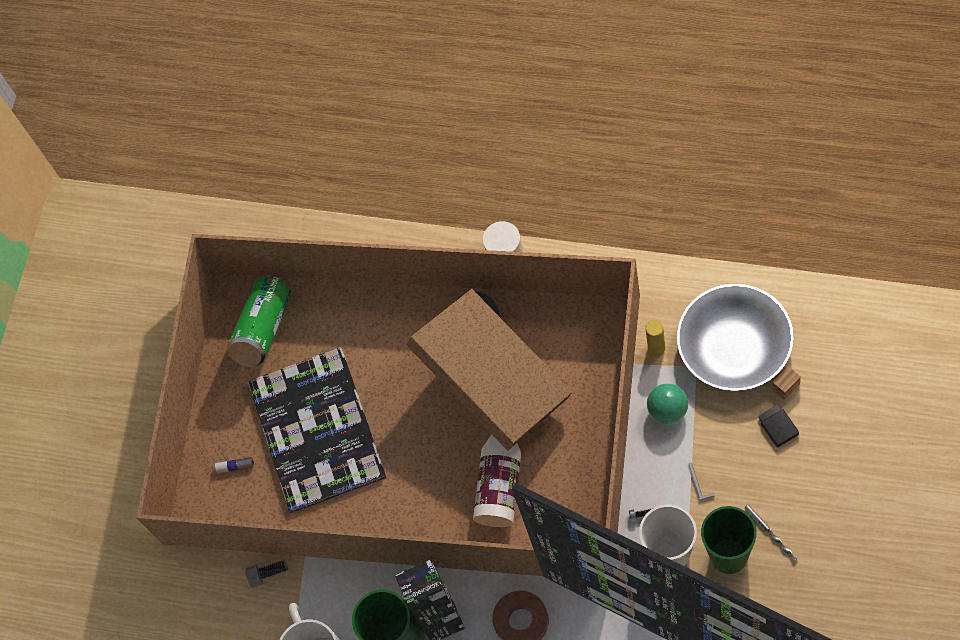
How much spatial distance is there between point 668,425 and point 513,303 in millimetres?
275

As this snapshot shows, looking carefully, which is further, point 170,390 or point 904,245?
point 904,245

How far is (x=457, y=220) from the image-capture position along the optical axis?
143.37 inches

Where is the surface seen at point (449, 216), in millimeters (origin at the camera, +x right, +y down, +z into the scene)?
(-59, -201, 3647)

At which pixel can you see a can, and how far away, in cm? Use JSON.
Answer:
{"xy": [259, 321], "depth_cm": 250.6}

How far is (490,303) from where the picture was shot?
2.504 metres

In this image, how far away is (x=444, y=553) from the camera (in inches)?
93.05

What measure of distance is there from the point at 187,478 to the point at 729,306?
30.03 inches

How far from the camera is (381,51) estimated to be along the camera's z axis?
3.814m

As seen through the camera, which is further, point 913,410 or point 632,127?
point 632,127

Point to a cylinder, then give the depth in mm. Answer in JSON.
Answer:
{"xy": [502, 237], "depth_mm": 2561}

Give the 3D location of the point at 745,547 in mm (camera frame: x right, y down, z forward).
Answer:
(336, 288, 2377)

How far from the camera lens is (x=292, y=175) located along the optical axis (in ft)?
12.228

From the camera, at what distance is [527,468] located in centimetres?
246.6

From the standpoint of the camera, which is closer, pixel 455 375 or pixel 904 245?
pixel 455 375

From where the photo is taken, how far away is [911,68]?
3646 mm

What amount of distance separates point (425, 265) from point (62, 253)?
549mm

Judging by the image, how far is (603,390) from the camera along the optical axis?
2.495 m

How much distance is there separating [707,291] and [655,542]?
346 mm
